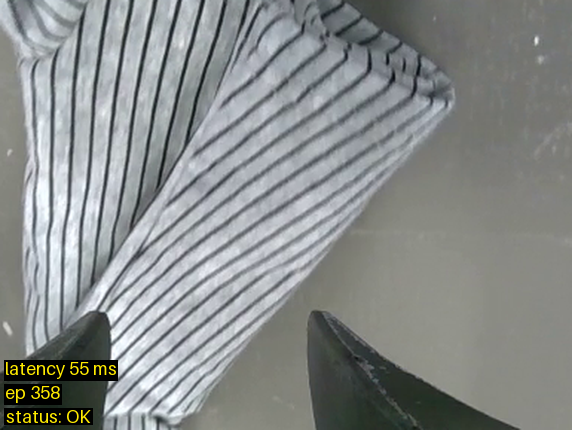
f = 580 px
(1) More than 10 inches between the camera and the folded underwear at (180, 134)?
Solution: Nope
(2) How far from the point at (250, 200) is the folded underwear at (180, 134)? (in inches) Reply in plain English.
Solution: Around 1 inch.
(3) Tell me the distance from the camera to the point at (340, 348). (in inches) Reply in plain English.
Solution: The camera is 5 inches from the point at (340, 348).
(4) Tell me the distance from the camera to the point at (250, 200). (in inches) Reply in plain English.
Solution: Close to 7 inches.
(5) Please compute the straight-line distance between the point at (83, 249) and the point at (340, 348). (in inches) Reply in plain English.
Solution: Looks like 5 inches.
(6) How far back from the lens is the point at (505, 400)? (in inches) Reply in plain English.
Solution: Maybe 9 inches.
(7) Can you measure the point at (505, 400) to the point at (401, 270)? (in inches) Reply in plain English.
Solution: Looks like 3 inches.
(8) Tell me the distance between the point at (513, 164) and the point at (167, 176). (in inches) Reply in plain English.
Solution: It's about 4 inches.
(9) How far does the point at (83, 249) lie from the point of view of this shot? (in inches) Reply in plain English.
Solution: Roughly 8 inches from the viewpoint.
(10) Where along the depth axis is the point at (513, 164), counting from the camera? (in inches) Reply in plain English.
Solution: 7 inches from the camera.
